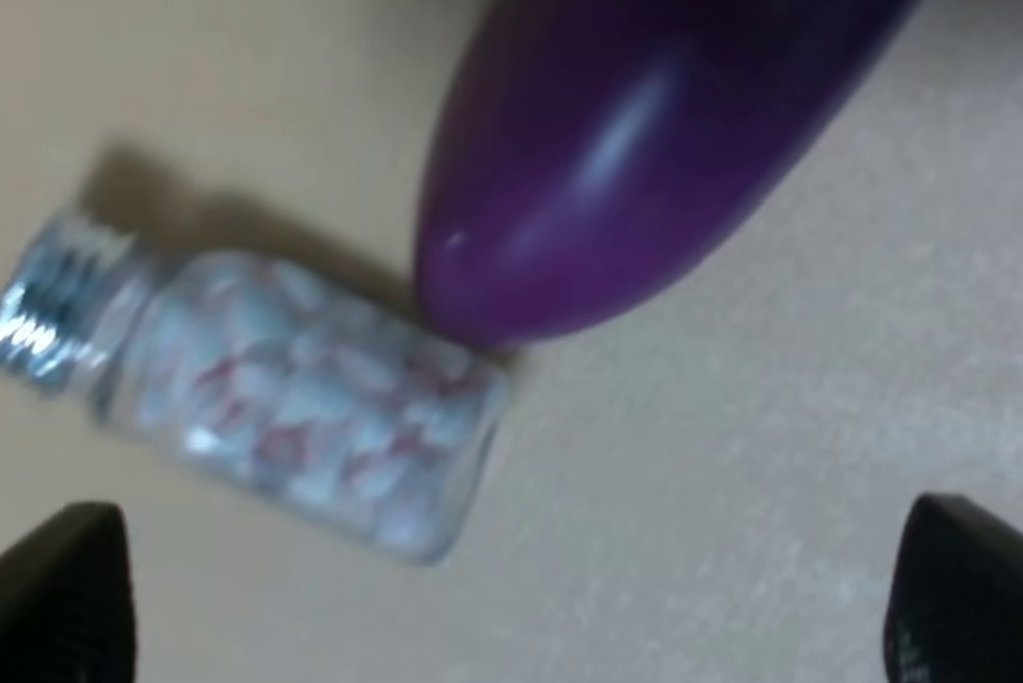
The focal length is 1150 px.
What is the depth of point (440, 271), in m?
0.182
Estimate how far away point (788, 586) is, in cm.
23.5
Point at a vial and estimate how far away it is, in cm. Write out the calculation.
Pixel: (278, 400)
Opposite edges: (17, 262), (482, 472)
Span in the image = √((482 − 17)² + (472 − 262)²) = 510 px
Physical span ≈ 8.8 cm
Depth = focal length × physical span / span in the image = 1150 × 8.8 / 510 = 19.8 cm
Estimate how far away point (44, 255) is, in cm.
19.8
